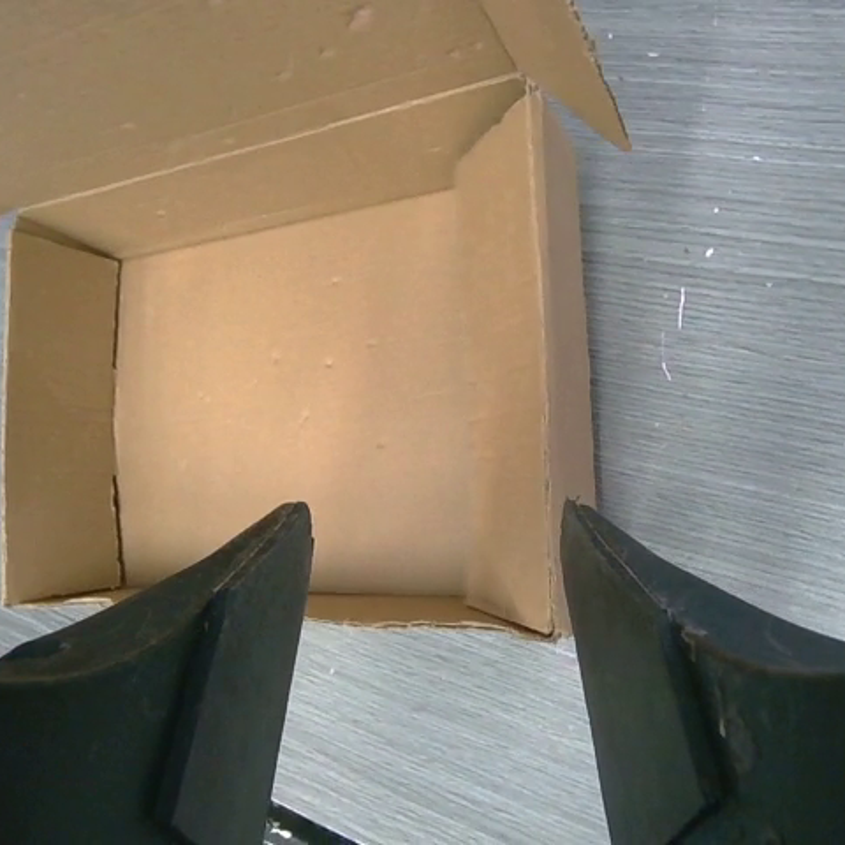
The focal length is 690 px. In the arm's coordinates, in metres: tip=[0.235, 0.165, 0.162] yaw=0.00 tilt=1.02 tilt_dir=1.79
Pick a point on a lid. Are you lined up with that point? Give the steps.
Lid: at (44, 101)
Spot straight below the gripper: (518, 511)
Error right in the image ≈ -0.141 m
Error up in the image ≈ 0.134 m
Image right, in the arm's axes = (cos(yaw), sin(yaw)) = (cos(0.00), sin(0.00)) = (1.000, 0.000)
Image up, in the arm's axes = (-sin(yaw), cos(yaw)) = (0.000, 1.000)
Move = error right × image right + error up × image up = -0.141 × (1.000, 0.000) + 0.134 × (0.000, 1.000) = (-0.141, 0.134) m
Goal = tip + move = (0.235, 0.165) + (-0.141, 0.134) = (0.094, 0.299) m
Distance to move = √((-0.141)² + 0.134²) = 0.195 m
Lined up (within 0.02 m)? 0.195 ≥ 0.02, so no
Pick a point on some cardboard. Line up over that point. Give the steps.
Cardboard: at (294, 268)
Spot straight below the gripper: (518, 511)
Error right in the image ≈ -0.124 m
Error up in the image ≈ 0.118 m
Image right, in the arm's axes = (cos(yaw), sin(yaw)) = (cos(0.00), sin(0.00)) = (1.000, 0.000)
Image up, in the arm's axes = (-sin(yaw), cos(yaw)) = (0.000, 1.000)
Move = error right × image right + error up × image up = -0.124 × (1.000, 0.000) + 0.118 × (0.000, 1.000) = (-0.124, 0.118) m
Goal = tip + move = (0.235, 0.165) + (-0.124, 0.118) = (0.111, 0.283) m
Distance to move = √((-0.124)² + 0.118²) = 0.171 m
Lined up before moving (within 0.02 m)? 0.171 ≥ 0.02, so no
